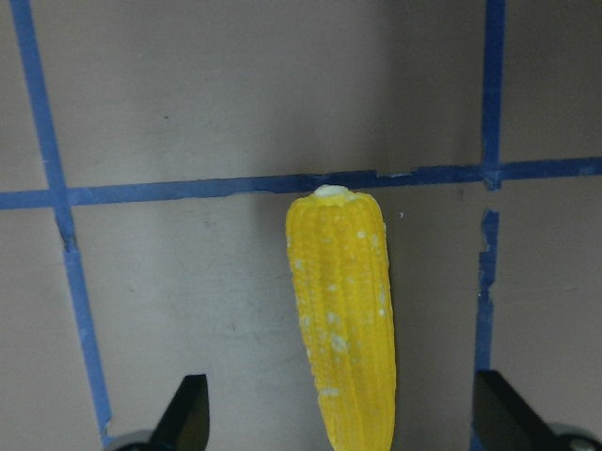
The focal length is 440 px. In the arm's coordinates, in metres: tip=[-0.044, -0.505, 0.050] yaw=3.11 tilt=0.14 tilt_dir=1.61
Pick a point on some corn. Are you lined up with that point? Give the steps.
Corn: at (335, 227)
Spot straight below the gripper: (328, 320)
Error right in the image ≈ 0.004 m
Error up in the image ≈ 0.045 m
Image right, in the arm's axes = (cos(yaw), sin(yaw)) = (cos(3.11), sin(3.11)) = (-1.000, 0.032)
Image up, in the arm's axes = (-sin(yaw), cos(yaw)) = (-0.032, -1.000)
Move = error right × image right + error up × image up = 0.004 × (-1.000, 0.032) + 0.045 × (-0.032, -1.000) = (-0.005, -0.045) m
Goal = tip + move = (-0.044, -0.505) + (-0.005, -0.045) = (-0.049, -0.550) m
Length of the move = √((-0.005)² + (-0.045)²) = 0.045 m
Lined up (within 0.02 m)? 0.045 ≥ 0.02, so no
